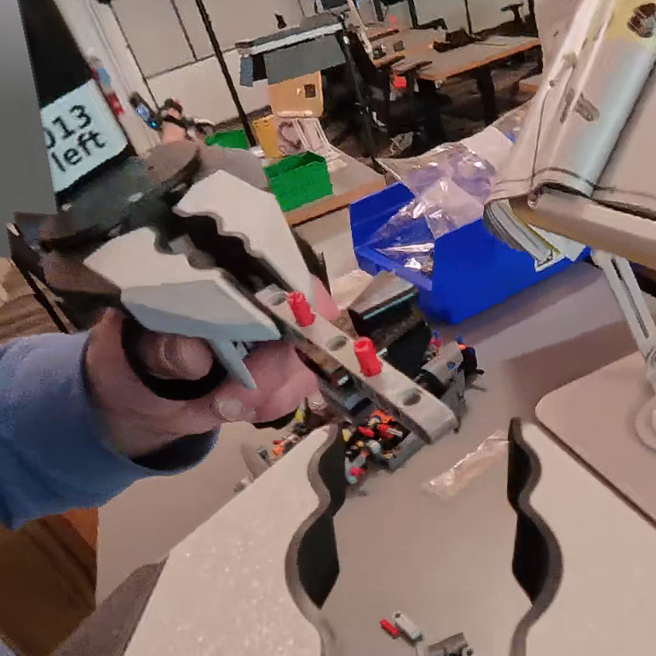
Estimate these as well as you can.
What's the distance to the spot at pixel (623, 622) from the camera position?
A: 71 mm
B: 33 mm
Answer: A
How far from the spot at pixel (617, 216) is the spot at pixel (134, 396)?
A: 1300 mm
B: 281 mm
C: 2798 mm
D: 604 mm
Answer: B
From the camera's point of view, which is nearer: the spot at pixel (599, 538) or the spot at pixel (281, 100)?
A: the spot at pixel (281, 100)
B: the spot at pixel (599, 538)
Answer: B
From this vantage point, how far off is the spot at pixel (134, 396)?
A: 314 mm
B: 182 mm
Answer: A
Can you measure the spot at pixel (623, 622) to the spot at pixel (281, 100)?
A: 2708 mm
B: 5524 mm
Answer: A
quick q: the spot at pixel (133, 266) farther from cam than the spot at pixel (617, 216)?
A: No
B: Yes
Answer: A
